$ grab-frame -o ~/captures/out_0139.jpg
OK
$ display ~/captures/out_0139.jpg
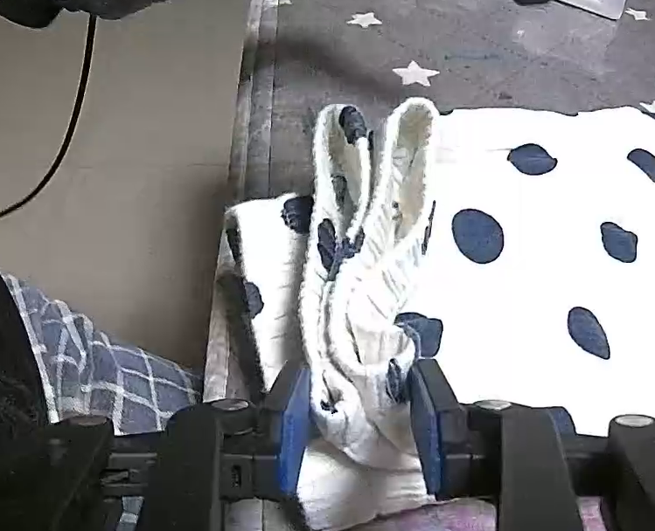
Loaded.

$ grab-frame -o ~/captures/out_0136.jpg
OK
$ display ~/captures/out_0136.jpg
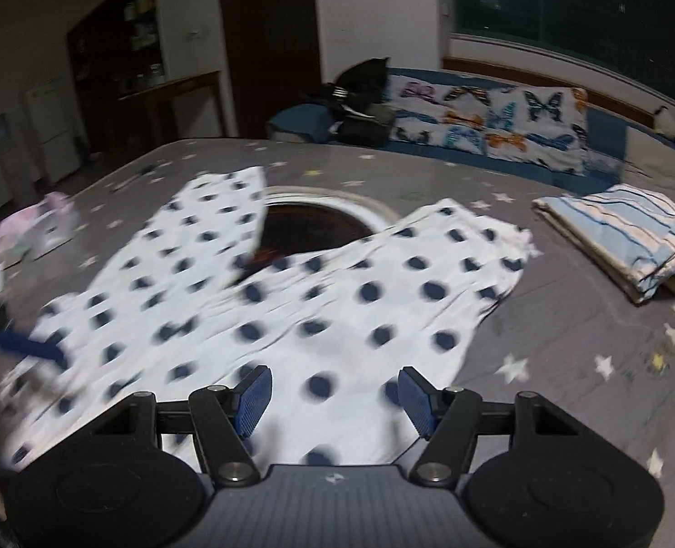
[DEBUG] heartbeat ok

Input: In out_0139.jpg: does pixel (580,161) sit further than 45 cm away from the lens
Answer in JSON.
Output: {"value": false}
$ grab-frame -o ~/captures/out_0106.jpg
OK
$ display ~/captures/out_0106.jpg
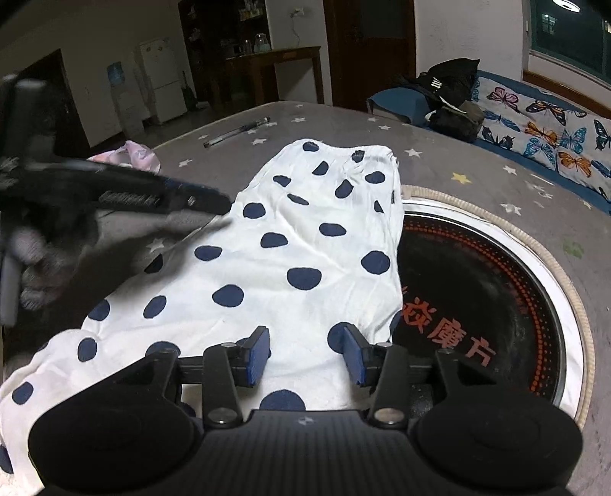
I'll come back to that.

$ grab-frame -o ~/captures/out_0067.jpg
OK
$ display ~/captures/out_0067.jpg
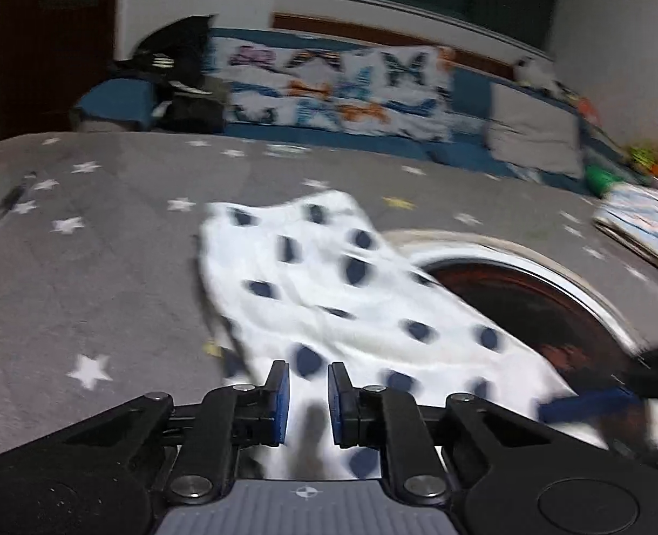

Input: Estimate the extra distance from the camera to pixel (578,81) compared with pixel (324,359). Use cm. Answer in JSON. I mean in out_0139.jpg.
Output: {"value_cm": 24.9}
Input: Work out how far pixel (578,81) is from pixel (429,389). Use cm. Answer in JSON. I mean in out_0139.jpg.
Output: {"value_cm": 36.1}
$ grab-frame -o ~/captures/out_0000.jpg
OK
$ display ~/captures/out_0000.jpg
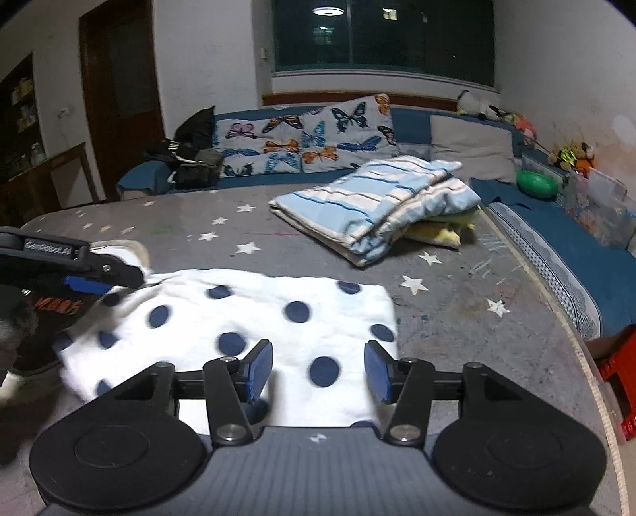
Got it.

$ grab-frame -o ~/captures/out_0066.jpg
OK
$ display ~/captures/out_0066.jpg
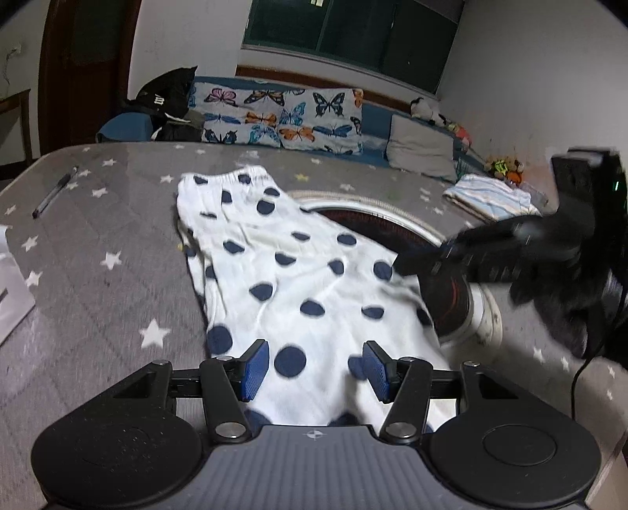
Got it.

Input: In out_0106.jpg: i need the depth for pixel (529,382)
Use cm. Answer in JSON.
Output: {"value_cm": 13.6}
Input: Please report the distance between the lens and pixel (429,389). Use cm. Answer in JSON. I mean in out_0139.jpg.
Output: {"value_cm": 11.3}
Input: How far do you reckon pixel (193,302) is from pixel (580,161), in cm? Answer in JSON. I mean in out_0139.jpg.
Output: {"value_cm": 94.3}
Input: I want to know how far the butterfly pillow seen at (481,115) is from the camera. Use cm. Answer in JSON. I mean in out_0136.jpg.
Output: {"value_cm": 160.1}
